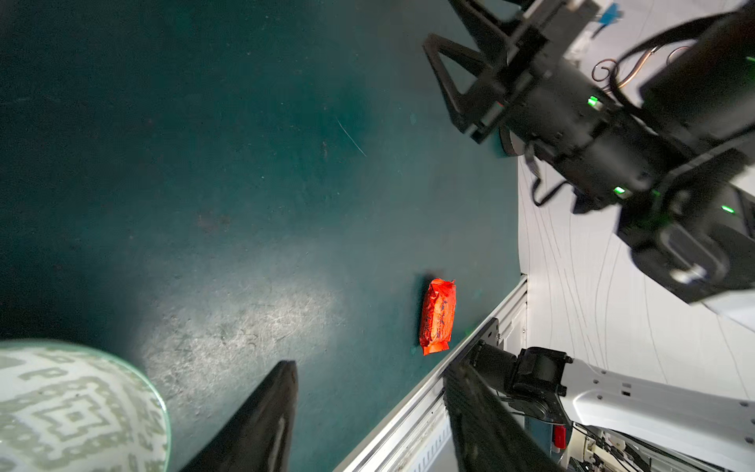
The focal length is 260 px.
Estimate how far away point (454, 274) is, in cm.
41.4
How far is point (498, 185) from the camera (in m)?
0.52
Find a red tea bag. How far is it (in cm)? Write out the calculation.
Pixel: (439, 307)
Endpoints: (433, 352), (442, 280)
Span in the image = sqrt((442 - 433)**2 + (352 - 280)**2) = 73 px
Physical span ~ 9.3 cm
Distance = focal length * physical span / span in the image = 260 * 9.3 / 73 = 33.1 cm
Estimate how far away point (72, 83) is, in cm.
13.4
